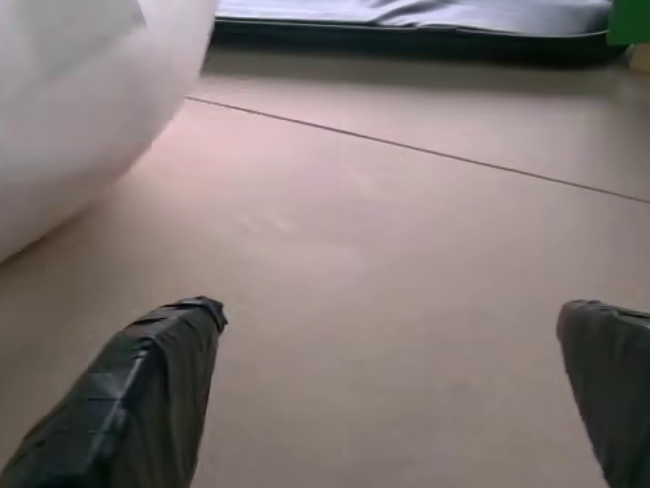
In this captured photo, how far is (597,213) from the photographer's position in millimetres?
232

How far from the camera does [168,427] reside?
0.07 meters

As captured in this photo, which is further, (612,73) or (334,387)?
(612,73)

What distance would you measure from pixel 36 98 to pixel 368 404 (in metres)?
0.14

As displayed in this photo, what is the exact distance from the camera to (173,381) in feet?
0.24

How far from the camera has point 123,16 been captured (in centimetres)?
15.8

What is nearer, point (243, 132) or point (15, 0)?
point (15, 0)

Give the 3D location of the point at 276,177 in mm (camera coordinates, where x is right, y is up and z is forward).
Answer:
(-25, 34, 268)

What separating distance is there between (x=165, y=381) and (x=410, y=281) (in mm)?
144

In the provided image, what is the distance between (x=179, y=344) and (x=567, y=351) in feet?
0.23

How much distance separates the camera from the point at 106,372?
0.07m

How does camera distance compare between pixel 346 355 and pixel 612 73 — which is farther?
pixel 612 73

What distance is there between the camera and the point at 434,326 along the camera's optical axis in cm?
18.5

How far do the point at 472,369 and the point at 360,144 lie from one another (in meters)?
0.16

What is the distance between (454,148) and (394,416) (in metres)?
0.17

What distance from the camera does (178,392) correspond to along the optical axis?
76 millimetres

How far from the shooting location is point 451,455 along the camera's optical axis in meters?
0.14

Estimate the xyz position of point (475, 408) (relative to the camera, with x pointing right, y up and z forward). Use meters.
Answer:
(0.046, -0.051, 0.156)

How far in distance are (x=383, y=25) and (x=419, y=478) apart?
312 mm

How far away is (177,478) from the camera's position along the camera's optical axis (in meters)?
0.07

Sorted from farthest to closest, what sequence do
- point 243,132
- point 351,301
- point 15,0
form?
point 243,132 → point 351,301 → point 15,0

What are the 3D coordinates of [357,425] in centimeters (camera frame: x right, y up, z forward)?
(1.0, -5.5, 15.4)

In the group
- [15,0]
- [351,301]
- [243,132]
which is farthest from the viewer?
[243,132]
